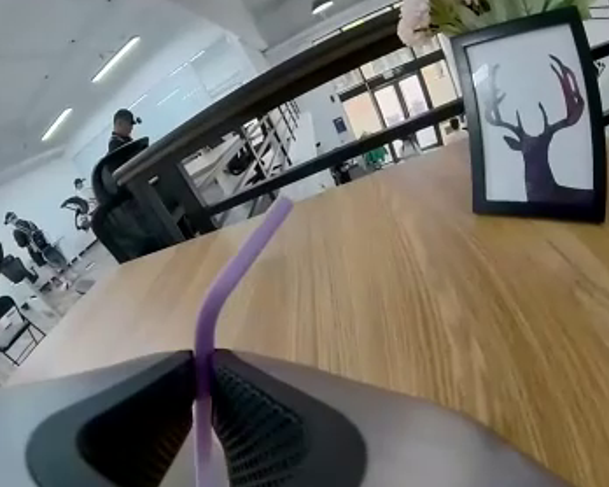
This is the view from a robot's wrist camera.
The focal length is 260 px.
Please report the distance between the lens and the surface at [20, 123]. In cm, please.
Close to 333.9 cm.
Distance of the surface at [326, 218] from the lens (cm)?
That's 46.9 cm.
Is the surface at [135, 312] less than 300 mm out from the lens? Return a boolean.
False
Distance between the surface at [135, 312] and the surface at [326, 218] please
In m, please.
Looks like 0.414 m.
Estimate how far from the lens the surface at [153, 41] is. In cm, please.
387.1 cm from the camera.
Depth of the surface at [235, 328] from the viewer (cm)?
The surface at [235, 328] sits about 32.9 cm away.
